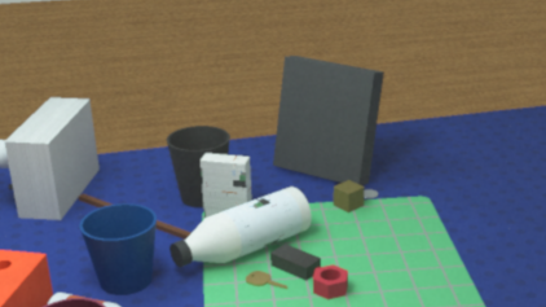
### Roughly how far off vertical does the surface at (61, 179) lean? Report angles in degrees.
0

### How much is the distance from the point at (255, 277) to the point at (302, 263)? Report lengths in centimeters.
5.8

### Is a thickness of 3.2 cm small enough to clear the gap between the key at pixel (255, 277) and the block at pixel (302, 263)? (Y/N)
N

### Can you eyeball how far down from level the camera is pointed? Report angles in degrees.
25

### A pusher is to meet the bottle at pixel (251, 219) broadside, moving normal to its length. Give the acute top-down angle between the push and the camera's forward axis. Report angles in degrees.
36

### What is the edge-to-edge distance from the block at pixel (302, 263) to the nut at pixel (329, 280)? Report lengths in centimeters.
1.1

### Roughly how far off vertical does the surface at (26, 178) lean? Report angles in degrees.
0

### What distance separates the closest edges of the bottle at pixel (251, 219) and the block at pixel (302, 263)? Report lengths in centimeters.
1.7

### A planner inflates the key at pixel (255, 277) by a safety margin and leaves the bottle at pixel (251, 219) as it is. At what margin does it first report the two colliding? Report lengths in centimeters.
2.9

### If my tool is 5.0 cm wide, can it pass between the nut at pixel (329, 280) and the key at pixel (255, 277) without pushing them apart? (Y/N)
N

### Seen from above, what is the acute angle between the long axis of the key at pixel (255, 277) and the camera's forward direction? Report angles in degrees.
56

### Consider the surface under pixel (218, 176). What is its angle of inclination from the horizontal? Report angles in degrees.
90

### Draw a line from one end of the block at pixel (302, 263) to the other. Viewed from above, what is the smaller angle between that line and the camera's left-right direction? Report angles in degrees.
41

